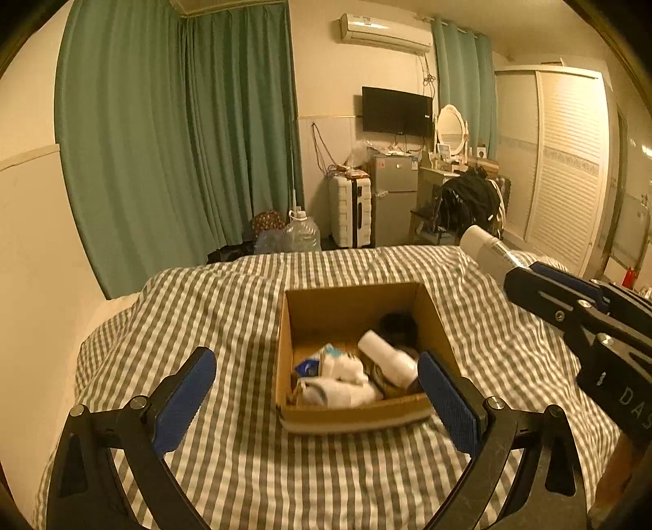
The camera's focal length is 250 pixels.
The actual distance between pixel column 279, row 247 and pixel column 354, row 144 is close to 114 cm.
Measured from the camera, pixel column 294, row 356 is 40 cm away.
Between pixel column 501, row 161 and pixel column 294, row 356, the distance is 309 cm.
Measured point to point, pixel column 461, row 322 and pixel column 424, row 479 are 29 cm apart.
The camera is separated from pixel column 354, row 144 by 198 cm.
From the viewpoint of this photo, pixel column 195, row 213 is 185 cm away.
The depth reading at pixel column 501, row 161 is 205 cm.
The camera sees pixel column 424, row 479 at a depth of 21 cm.
